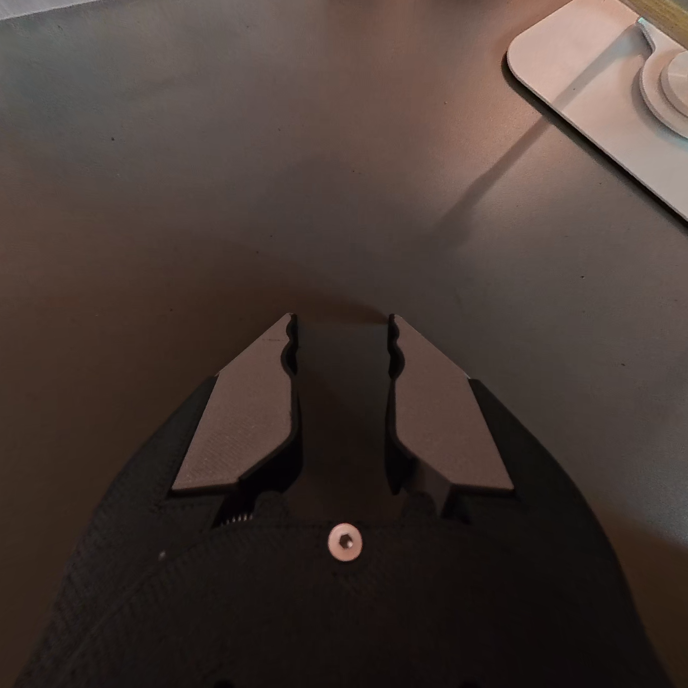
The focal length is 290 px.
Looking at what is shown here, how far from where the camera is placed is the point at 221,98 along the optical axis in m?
0.19

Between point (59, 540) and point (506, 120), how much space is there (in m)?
0.34

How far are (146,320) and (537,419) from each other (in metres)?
0.21

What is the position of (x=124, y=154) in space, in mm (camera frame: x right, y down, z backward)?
(-134, -115, -176)

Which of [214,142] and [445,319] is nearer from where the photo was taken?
[445,319]

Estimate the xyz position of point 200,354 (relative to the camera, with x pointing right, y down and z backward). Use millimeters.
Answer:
(-74, 6, -149)

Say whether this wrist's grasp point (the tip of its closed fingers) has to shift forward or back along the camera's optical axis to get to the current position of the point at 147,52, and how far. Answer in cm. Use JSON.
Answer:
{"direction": "forward", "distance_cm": 4.2}

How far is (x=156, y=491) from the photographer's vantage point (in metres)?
0.06

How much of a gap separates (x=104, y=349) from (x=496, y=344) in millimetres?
205

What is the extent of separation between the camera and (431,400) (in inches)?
3.34

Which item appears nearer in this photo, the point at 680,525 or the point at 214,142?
the point at 680,525

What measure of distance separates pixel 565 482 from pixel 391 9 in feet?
1.02

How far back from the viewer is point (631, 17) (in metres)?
0.21

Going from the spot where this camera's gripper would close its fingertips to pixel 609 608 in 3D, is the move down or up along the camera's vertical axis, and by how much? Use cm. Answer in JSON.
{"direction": "down", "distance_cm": 5.6}

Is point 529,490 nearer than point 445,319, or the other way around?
point 529,490

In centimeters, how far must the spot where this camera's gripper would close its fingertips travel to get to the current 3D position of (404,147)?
12.1

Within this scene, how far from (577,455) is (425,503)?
0.430 feet

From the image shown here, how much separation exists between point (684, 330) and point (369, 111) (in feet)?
0.74

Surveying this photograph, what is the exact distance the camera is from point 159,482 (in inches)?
2.46

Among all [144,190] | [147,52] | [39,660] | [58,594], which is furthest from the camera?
[147,52]

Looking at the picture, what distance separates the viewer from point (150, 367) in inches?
5.77

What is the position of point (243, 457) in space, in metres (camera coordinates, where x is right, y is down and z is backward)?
(-0.024, 0.027, -0.068)

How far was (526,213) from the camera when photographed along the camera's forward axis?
0.17 metres

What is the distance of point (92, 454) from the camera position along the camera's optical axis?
13.6 cm

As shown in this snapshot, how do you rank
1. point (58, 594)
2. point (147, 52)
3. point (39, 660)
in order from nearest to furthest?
point (39, 660) → point (58, 594) → point (147, 52)

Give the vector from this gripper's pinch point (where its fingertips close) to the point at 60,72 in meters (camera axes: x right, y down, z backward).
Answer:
(-0.185, -0.164, -0.036)

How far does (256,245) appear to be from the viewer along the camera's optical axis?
0.16 m
